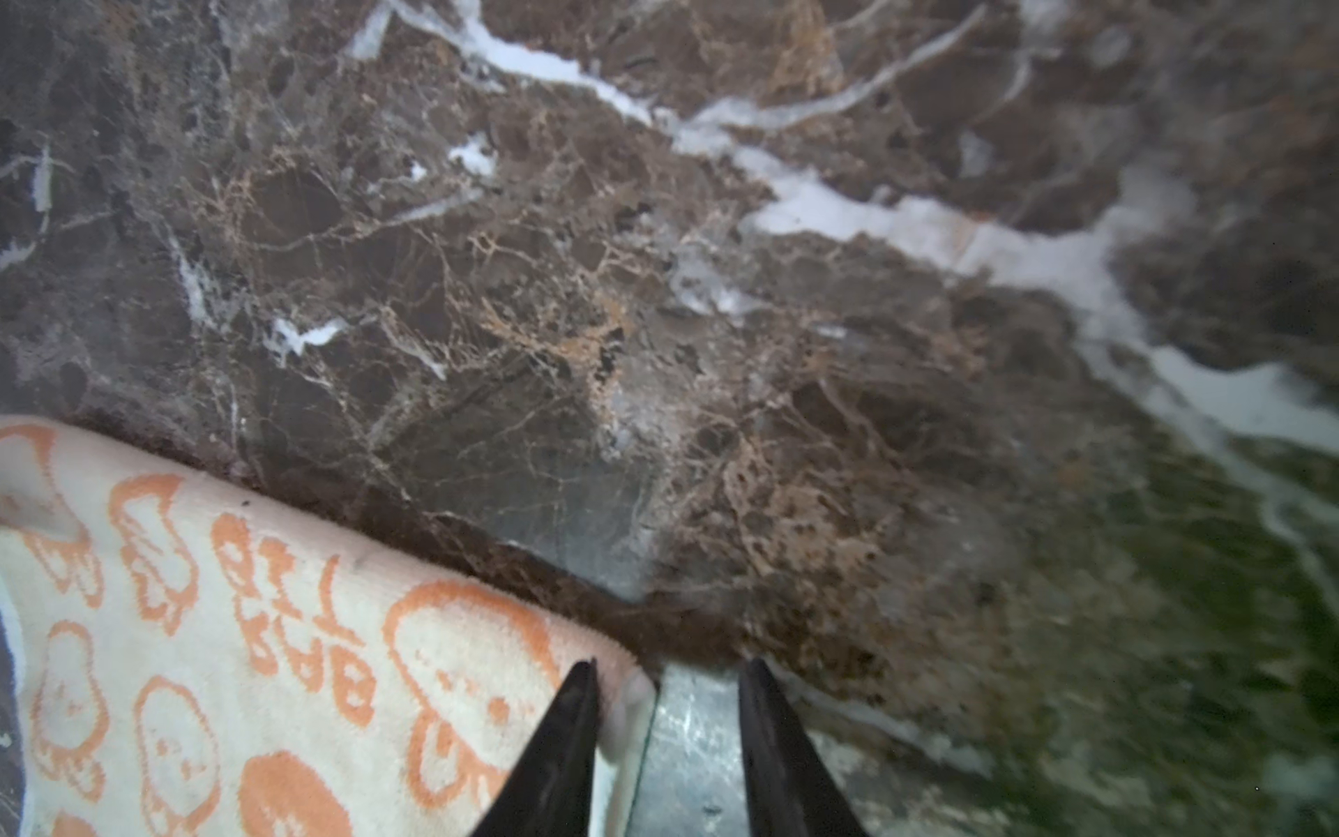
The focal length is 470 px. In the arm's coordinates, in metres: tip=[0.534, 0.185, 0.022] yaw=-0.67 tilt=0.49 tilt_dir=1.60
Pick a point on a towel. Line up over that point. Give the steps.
Towel: pixel (267, 678)
Where the gripper would land: (674, 663)
Offset right in the image ≈ -0.116 m
Offset up in the image ≈ -0.021 m
Image right, in the arm's axes = (cos(yaw), sin(yaw)) = (cos(-0.67), sin(-0.67)) = (0.784, -0.621)
Image up, in the arm's axes = (-sin(yaw), cos(yaw)) = (0.621, 0.784)
Move = offset right × image right + offset up × image up = -0.116 × (0.784, -0.621) + (-0.021) × (0.621, 0.784) = (-0.104, 0.056) m
Goal = tip + move = (0.534, 0.185) + (-0.104, 0.056) = (0.430, 0.241) m
Distance to move = √((-0.104)² + 0.056²) = 0.118 m
Already lined up (within 0.02 m)? 0.118 ≥ 0.02, so no
